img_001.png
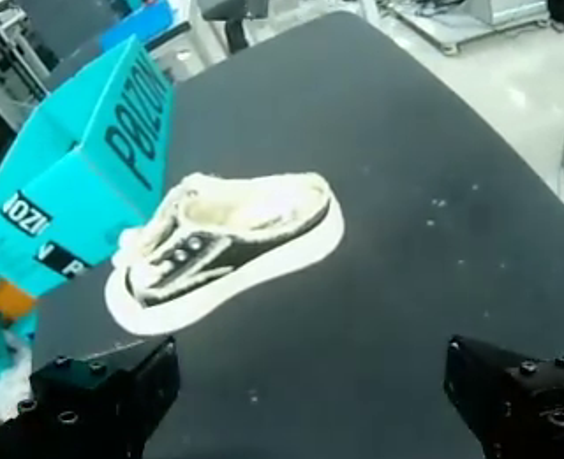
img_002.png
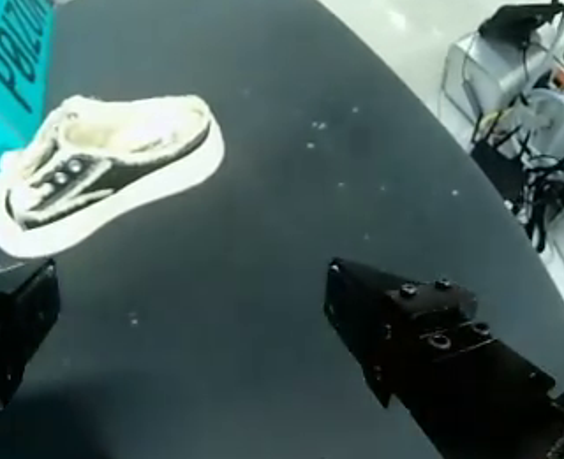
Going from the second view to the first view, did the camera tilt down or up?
Up
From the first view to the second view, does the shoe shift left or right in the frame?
Left
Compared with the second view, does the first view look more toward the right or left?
Left
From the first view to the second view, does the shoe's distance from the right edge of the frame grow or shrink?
Grow
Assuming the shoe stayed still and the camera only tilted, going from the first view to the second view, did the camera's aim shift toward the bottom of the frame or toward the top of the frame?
Toward the bottom of the frame
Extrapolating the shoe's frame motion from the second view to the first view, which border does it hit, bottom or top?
Bottom
